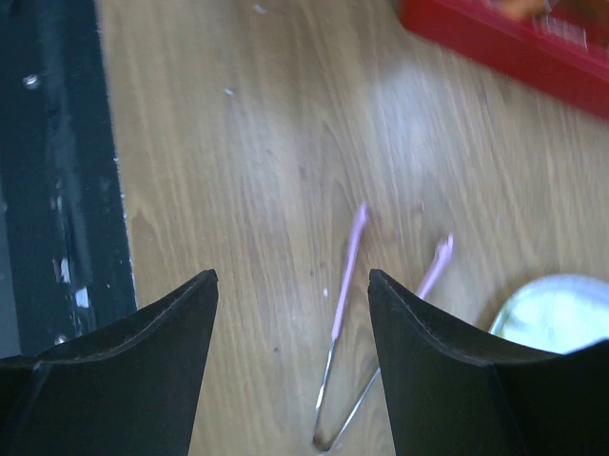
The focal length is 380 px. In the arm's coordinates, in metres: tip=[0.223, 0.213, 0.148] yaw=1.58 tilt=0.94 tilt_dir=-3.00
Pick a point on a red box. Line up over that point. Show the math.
Red box: pixel (563, 68)
Going straight down, the gripper lands at: (332, 265)
Offset right in the picture ≈ 0.145 m
Offset up in the picture ≈ 0.117 m
Picture right, in the arm's axes = (cos(yaw), sin(yaw)) = (cos(1.58), sin(1.58)) = (-0.009, 1.000)
Picture up, in the arm's axes = (-sin(yaw), cos(yaw)) = (-1.000, -0.009)
Move = offset right × picture right + offset up × picture up = 0.145 × (-0.009, 1.000) + 0.117 × (-1.000, -0.009) = (-0.118, 0.144) m
New position = tip + move = (0.223, 0.213) + (-0.118, 0.144) = (0.105, 0.357) m
Length of the move = √((-0.118)² + 0.144²) = 0.186 m
Lined up before moving (within 0.02 m)? 0.186 ≥ 0.02, so no
